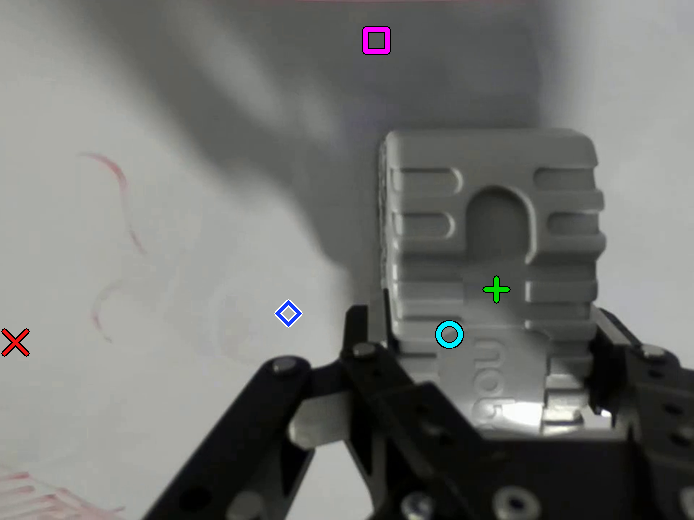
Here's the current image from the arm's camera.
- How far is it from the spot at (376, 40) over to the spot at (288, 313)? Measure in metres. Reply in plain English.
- About 0.100 meters apart.
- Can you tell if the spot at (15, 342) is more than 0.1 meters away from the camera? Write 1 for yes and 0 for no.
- 1
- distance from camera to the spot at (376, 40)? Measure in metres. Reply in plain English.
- 0.158 meters or so.
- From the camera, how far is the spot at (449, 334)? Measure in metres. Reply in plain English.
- It's about 0.137 meters away.
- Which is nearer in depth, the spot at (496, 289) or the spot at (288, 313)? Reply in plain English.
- I'd say the spot at (496, 289).
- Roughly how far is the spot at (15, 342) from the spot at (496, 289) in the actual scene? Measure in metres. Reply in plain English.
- 0.176 meters
